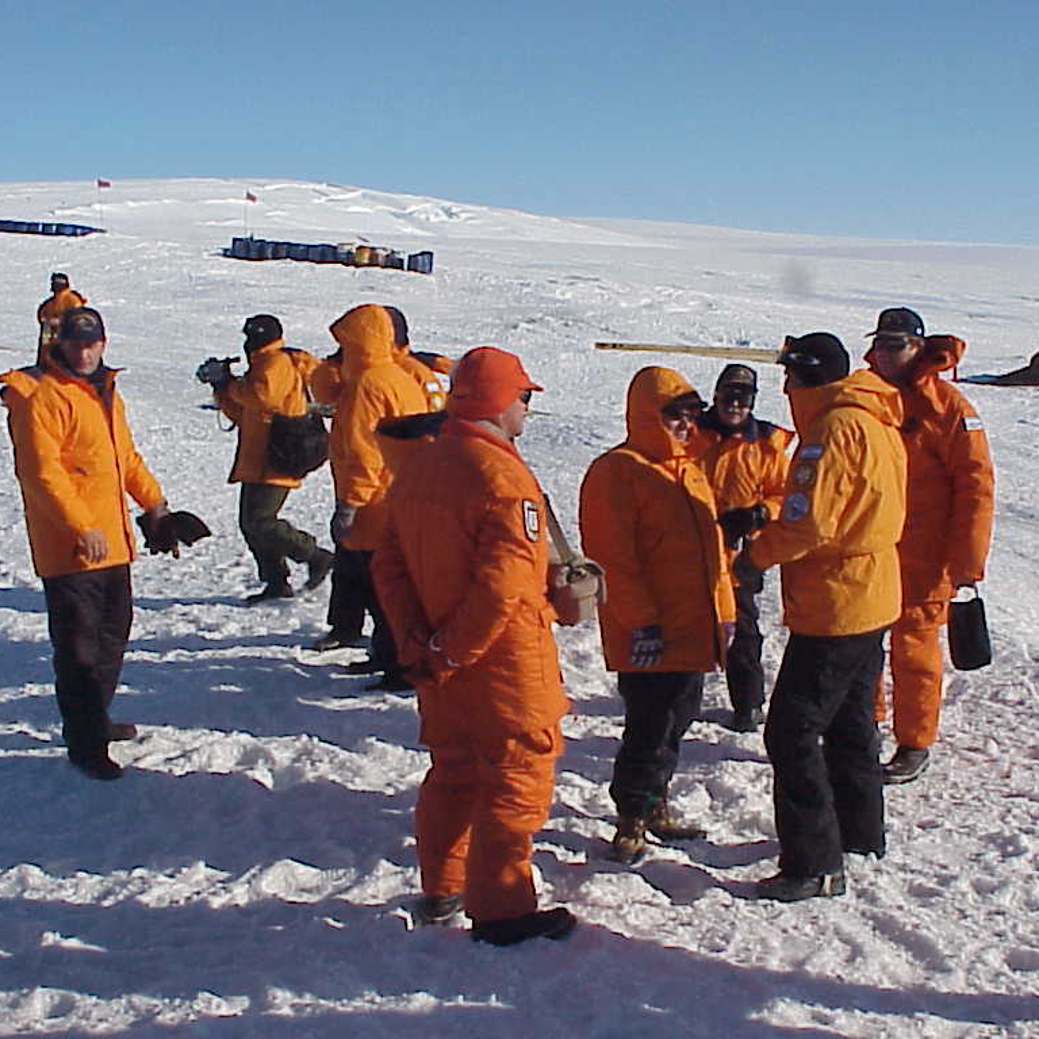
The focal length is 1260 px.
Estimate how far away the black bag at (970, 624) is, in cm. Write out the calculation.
Opposite edges: (963, 592), (975, 671)
Actual span ≈ 30.5 cm
Span in the image = √((975 − 963)² + (671 − 592)²) = 80 px
Distance = focal length × actual span ÷ span in the image = 1260 × 30.5 ÷ 80 = 480.4 cm
